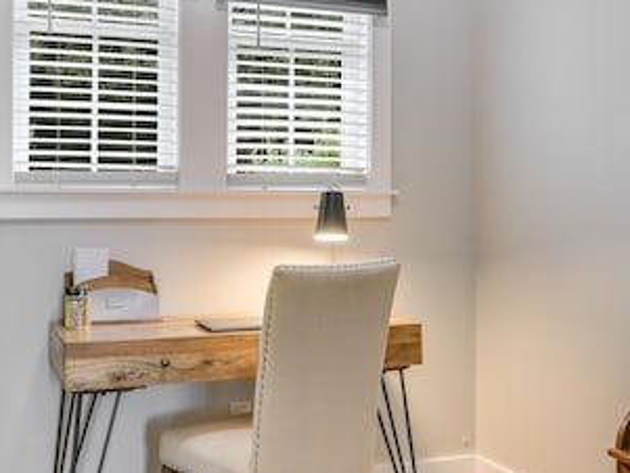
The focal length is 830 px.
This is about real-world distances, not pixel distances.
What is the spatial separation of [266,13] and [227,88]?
35 cm

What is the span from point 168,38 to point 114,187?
0.59 metres

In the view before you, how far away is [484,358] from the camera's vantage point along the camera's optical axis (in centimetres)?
352

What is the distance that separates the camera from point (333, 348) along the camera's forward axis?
2.41m

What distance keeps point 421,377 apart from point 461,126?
1070mm

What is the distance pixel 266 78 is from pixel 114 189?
2.45 feet

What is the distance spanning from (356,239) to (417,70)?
0.76m

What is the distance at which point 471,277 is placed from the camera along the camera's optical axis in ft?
11.7

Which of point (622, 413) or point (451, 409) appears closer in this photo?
point (622, 413)

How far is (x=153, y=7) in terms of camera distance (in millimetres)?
3030

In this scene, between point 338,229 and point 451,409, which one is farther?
point 451,409

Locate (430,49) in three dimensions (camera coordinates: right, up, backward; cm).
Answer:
(48, 79, -346)

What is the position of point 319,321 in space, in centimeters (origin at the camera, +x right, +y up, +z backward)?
(1, -24, -236)

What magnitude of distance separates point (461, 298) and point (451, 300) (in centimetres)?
5

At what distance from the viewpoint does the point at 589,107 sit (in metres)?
2.89

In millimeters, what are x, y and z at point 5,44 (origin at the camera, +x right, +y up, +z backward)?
(-1077, 666, -2822)

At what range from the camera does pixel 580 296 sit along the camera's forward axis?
295cm

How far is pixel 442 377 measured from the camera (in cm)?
351

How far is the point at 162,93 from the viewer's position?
10.1ft

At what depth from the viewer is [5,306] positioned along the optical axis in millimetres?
2878

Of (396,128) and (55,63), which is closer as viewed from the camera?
(55,63)
